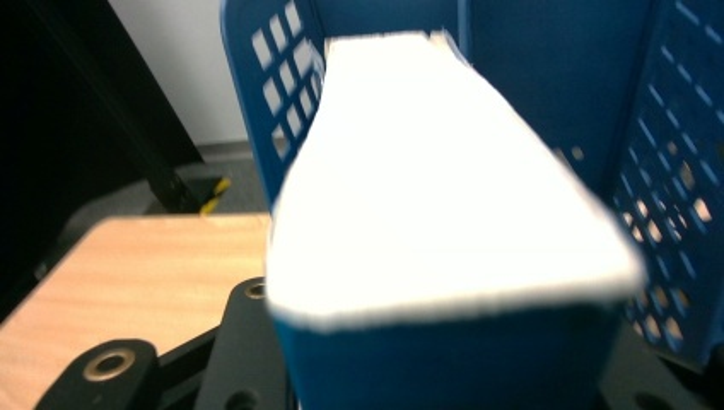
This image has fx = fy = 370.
Comparing point (169,113) with point (214,253), the nearer to the camera is point (214,253).
The image puts point (28,115) at a depth of 1.22 m.
Point (40,204) appears at a camera distance of 1.32 m.
The distance of point (40,204) from point (72,325) is about 1.24 m.
As the crow flies, point (169,113) to point (28,115) is 0.42 m.
The depth at point (186,120) is 1.63 m.
Relative to the camera, point (72,325) sits at a depth of 0.41 m.
